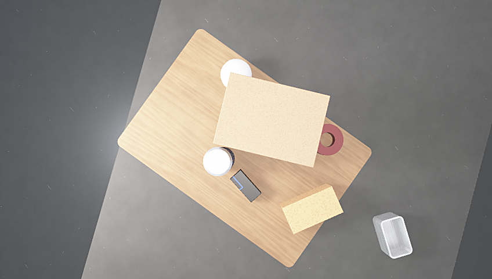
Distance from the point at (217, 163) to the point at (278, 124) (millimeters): 164 mm
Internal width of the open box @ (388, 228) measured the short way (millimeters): 42 mm
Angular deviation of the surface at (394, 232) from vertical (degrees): 89°
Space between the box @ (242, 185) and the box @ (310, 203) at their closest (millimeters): 50 mm
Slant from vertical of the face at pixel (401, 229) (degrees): 0°
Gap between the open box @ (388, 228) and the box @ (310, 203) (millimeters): 84 mm
